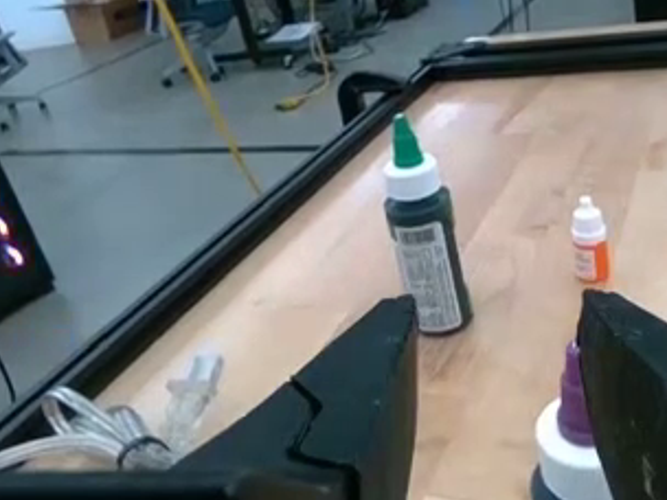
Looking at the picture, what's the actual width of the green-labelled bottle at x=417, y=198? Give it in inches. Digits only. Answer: 1.3
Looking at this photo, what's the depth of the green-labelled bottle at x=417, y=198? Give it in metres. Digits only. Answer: 0.353
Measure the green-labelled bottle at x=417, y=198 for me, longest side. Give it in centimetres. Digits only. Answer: 12.0
